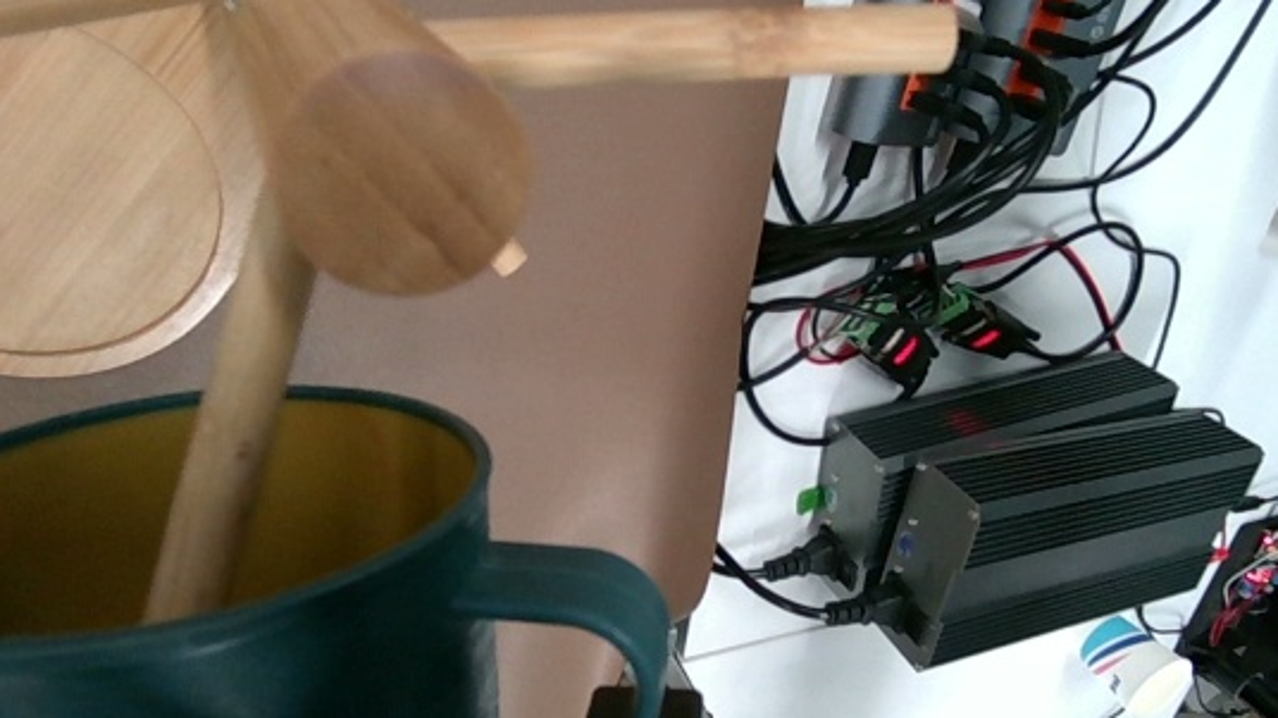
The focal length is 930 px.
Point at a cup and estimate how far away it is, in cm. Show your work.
Position in the image: (1138, 669)
Opposite edges: (1115, 694), (1153, 639)
Span in the image = √((1153 - 1115)² + (694 - 639)²) = 67 px
Actual span ≈ 5.8 cm
Depth = focal length · actual span / span in the image = 930 · 5.8 / 67 = 80.5 cm
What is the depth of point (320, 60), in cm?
9.8
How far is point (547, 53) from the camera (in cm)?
15.5
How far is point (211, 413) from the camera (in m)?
0.118
